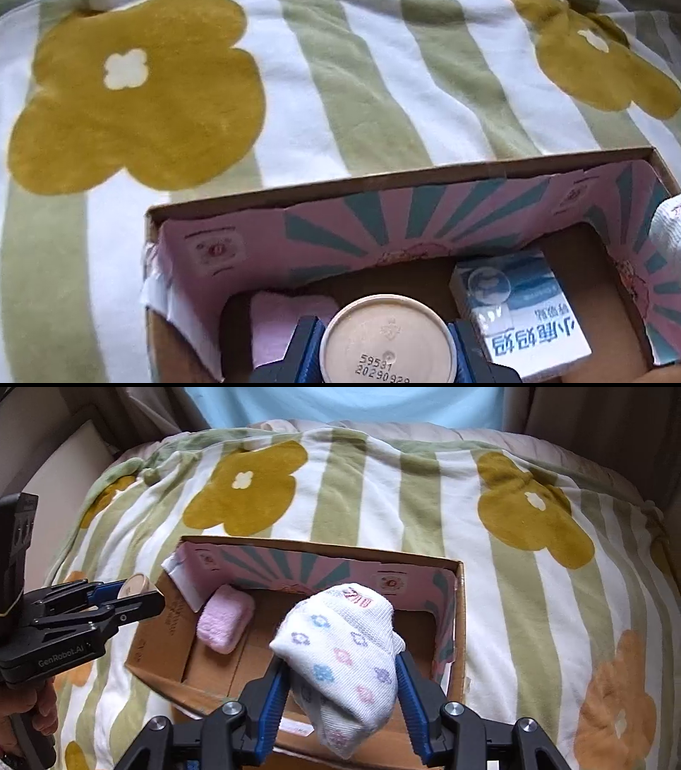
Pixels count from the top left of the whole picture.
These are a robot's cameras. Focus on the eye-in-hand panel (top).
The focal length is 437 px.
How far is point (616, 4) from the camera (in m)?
0.587
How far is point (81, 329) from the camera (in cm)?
22.3
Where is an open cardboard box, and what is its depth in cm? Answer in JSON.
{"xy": [400, 184], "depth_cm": 21.7}
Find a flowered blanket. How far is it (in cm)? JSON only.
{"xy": [139, 100], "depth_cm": 32.1}
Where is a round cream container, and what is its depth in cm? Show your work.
Position in the image: (387, 370)
Edge pixels: (323, 377), (454, 342)
Size in pixels = √((454 − 323)² + (377 − 342)²) = 136 px
Physical size ≈ 3.4 cm
Depth = focal length × physical size ÷ size in pixels = 437 × 3.4 ÷ 136 = 10.9 cm
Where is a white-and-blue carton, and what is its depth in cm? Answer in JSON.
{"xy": [520, 315], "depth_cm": 25.7}
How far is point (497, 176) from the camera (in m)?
0.232
